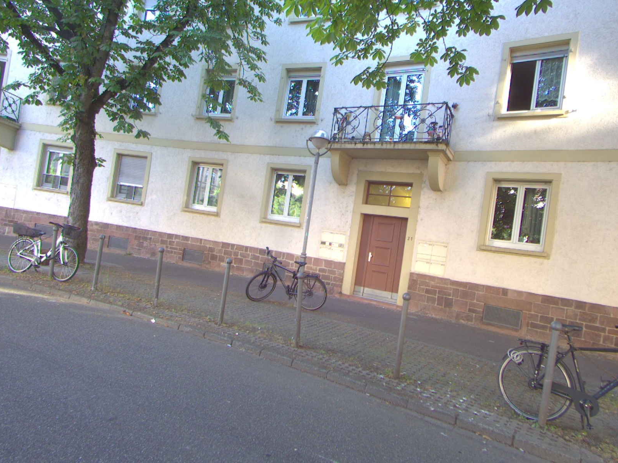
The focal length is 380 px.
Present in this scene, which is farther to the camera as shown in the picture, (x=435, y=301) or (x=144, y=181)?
(x=144, y=181)

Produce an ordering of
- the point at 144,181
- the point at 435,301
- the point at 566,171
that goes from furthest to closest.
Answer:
the point at 144,181 → the point at 435,301 → the point at 566,171

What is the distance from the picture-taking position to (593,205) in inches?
299

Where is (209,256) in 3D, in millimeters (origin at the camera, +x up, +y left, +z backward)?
(-773, 3186, -12389)

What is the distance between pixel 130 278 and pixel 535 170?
9.58 m

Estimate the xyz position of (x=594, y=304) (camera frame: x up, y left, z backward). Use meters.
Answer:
(-1.41, -5.73, -7.34)

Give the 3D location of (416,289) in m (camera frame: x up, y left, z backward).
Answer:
(-1.40, -2.70, -9.39)

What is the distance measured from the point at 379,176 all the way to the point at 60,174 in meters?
11.8

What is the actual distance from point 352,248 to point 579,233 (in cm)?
526

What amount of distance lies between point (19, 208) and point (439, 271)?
14.8m

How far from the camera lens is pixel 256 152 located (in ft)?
39.7

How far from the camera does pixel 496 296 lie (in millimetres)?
8398

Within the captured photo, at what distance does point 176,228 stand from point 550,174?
429 inches

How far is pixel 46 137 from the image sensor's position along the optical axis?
1436 cm

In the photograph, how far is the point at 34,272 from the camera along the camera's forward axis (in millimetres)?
8390

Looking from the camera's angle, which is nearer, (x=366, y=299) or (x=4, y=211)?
(x=366, y=299)

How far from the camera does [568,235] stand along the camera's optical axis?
7.79 meters

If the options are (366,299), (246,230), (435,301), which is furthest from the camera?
(246,230)

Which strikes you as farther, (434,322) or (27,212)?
(27,212)

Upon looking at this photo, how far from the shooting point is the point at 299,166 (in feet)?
37.6

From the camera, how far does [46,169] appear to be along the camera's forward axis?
47.8 ft

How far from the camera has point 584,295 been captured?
748 centimetres

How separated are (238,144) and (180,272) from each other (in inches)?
167
